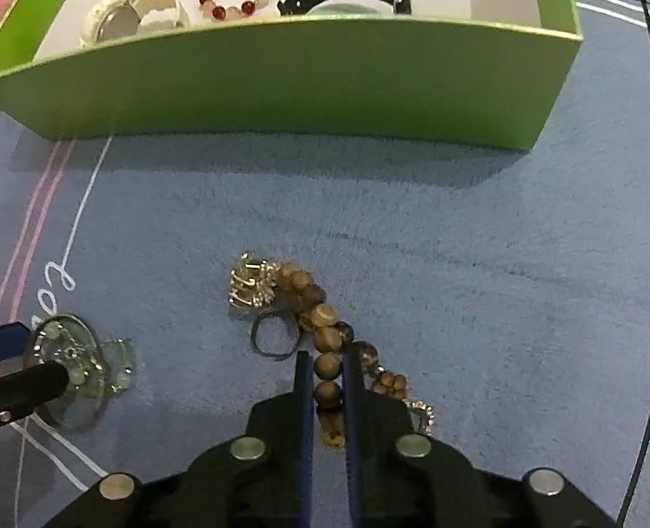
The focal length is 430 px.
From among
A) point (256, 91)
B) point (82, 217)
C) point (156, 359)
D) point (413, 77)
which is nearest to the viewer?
point (413, 77)

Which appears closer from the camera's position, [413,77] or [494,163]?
[413,77]

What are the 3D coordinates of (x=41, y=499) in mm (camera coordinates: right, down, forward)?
(-156, 130, 171)

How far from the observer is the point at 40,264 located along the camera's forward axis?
0.203 meters

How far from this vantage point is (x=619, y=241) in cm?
14.8

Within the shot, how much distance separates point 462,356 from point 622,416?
0.242ft

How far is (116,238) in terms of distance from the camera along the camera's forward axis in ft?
0.640

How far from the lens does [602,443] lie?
13.2 centimetres

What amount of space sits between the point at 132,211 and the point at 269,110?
0.282 feet

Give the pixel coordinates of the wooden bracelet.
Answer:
[327,342]

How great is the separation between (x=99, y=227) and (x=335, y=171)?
123 mm

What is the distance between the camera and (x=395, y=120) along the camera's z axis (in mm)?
162

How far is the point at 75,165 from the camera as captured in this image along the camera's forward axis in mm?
213

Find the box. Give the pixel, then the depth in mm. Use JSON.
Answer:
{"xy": [294, 81], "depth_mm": 146}

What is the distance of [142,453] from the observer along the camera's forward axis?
0.548 ft

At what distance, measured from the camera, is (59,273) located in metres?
0.198

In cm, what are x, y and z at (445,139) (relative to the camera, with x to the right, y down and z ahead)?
(5.1, -5.2, 17.0)

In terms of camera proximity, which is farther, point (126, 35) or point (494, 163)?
point (126, 35)

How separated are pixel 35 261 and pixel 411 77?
0.215 metres
